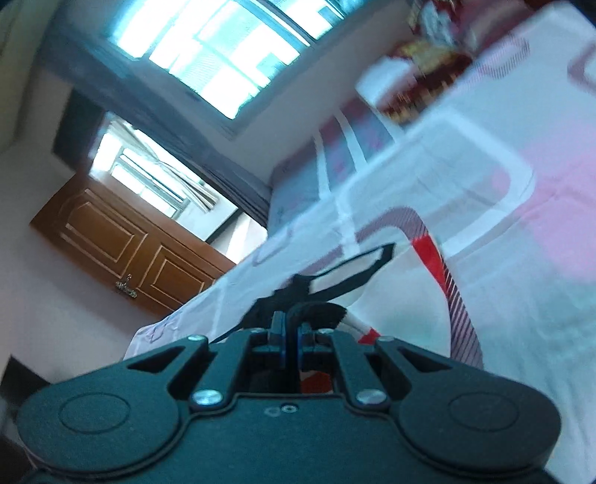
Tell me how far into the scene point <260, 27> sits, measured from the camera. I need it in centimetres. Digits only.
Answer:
138.3
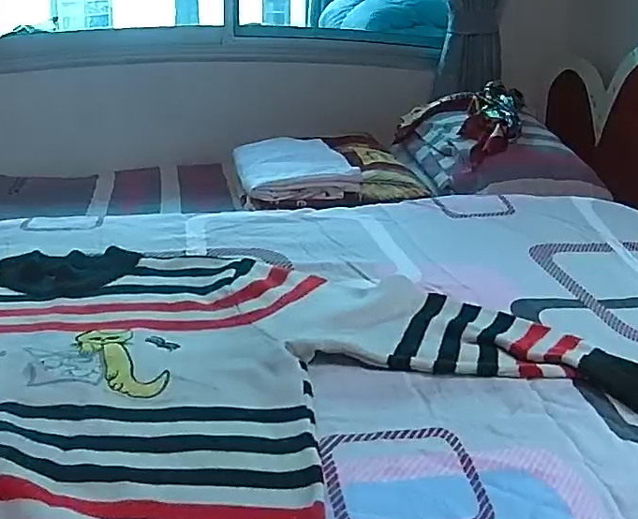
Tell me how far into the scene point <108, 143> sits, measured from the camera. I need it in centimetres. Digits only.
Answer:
224.7
